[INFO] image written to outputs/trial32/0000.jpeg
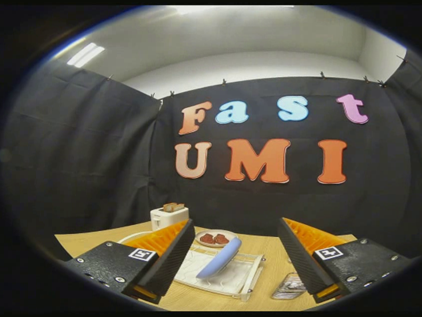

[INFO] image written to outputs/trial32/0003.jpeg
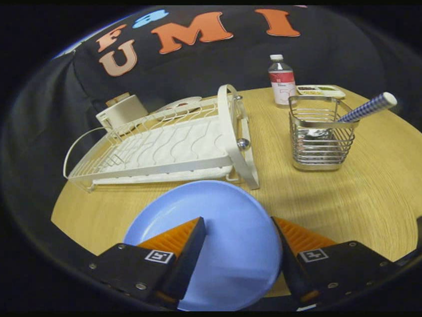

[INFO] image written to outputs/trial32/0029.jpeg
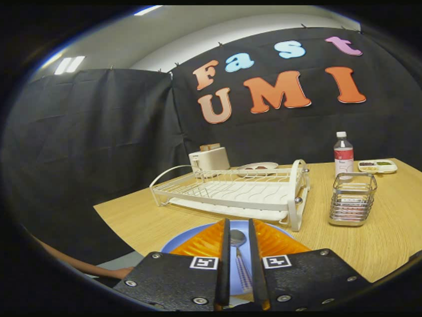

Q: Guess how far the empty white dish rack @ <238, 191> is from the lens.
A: about 505 millimetres
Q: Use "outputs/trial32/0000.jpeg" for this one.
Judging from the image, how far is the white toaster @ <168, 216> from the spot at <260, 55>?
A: about 1723 millimetres
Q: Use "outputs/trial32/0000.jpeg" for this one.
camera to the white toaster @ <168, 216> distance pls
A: about 670 millimetres
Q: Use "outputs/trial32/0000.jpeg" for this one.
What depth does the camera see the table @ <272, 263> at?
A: about 448 millimetres
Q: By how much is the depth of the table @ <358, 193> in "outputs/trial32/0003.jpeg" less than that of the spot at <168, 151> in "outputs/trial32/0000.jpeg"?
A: 1006 millimetres
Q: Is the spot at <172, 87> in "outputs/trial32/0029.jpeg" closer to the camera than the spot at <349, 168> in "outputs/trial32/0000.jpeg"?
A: no
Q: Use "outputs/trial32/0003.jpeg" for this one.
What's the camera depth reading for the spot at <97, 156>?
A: about 578 millimetres
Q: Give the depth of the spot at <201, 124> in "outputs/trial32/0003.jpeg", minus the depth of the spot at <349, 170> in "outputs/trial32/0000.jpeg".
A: -183 millimetres
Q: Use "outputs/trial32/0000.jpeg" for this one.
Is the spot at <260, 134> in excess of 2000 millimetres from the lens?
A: no
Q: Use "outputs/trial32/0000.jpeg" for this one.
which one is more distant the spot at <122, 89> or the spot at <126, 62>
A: the spot at <126, 62>
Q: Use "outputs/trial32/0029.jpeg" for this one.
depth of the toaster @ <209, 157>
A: about 782 millimetres
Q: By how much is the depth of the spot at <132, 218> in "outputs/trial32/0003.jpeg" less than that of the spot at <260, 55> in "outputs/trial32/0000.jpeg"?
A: 1024 millimetres
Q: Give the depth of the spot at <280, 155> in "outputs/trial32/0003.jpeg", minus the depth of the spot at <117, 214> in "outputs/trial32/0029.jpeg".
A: -259 millimetres
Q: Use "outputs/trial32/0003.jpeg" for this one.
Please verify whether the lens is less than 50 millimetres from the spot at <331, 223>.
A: no
